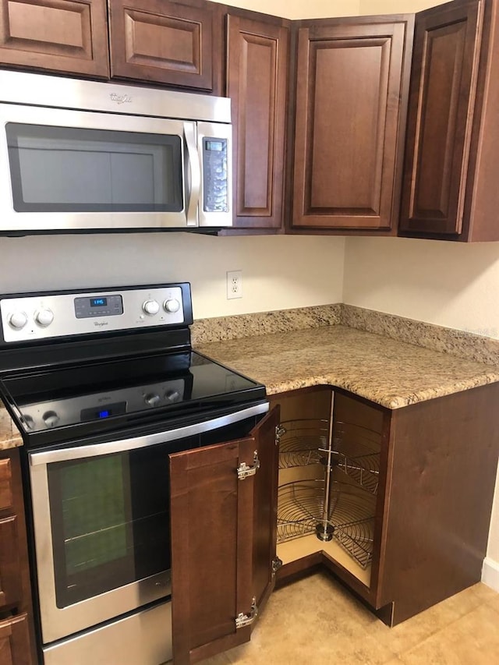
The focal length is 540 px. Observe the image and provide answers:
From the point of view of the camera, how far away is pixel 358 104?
6.01 feet

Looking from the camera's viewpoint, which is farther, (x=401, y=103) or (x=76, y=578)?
(x=401, y=103)

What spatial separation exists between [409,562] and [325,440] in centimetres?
57

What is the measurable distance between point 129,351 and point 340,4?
1639mm

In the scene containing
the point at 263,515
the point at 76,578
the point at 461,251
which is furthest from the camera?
the point at 461,251

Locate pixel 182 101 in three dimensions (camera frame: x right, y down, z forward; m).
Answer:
(-0.19, -0.66, 1.56)

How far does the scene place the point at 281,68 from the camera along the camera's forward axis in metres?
1.80

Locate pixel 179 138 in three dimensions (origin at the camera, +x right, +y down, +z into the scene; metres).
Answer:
(-0.20, -0.56, 1.57)

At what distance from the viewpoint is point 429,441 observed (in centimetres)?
174

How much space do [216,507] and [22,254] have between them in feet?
3.32

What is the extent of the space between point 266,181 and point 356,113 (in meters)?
0.38

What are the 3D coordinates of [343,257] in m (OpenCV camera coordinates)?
(0.43, -0.34, 2.49)

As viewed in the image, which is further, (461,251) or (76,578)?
(461,251)

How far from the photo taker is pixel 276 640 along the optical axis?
5.88ft

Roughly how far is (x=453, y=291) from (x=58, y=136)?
145 cm

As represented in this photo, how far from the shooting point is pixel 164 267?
2.03 meters

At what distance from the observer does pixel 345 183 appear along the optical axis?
1892 mm

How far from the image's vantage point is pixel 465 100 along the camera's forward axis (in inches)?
63.4

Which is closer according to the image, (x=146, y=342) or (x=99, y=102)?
(x=99, y=102)

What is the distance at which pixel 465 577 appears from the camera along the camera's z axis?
6.66ft

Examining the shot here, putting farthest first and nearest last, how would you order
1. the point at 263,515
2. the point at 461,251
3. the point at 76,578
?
1. the point at 461,251
2. the point at 263,515
3. the point at 76,578

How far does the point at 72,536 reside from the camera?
140cm

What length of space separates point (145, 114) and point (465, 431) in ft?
4.67
